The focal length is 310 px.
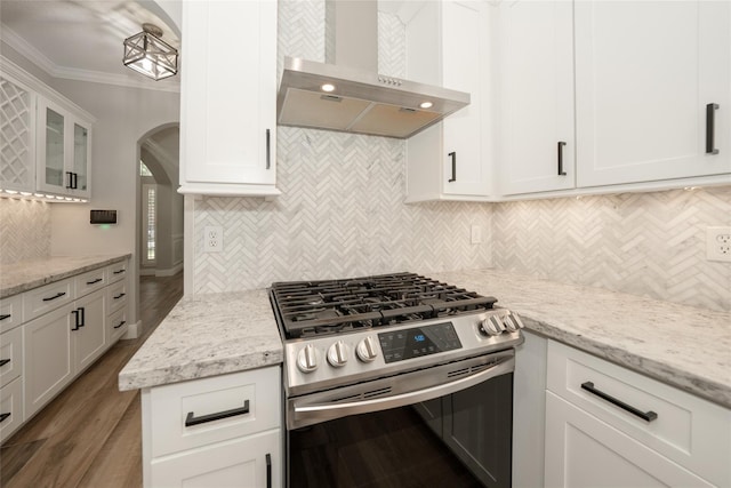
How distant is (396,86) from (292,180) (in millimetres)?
713

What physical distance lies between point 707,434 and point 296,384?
3.03ft

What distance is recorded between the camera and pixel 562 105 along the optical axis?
4.40 ft

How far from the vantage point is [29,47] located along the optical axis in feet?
9.21

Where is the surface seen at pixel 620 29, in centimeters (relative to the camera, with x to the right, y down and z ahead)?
(93, -78, 112)

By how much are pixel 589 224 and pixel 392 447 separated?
136 centimetres

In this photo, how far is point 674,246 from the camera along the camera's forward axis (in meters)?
1.22

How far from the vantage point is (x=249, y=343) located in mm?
853

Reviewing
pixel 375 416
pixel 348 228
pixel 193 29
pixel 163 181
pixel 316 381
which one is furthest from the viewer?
pixel 163 181

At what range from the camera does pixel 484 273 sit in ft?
6.29

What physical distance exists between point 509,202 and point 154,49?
2.79m

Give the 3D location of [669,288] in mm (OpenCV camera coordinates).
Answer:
(1226, 179, 1240)

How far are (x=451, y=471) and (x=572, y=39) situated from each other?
1.77 meters

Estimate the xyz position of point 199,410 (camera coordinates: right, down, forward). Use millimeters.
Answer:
(-418, 419, 774)

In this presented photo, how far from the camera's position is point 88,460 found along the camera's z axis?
168 centimetres

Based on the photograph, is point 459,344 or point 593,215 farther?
point 593,215

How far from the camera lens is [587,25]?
123cm

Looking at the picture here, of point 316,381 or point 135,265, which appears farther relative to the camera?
point 135,265

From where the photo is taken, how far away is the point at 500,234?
202 cm

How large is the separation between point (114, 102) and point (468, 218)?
12.8 feet

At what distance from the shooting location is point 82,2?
7.54ft

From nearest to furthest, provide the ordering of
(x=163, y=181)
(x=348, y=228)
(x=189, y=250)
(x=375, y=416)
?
(x=375, y=416) < (x=189, y=250) < (x=348, y=228) < (x=163, y=181)

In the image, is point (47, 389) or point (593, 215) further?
point (47, 389)
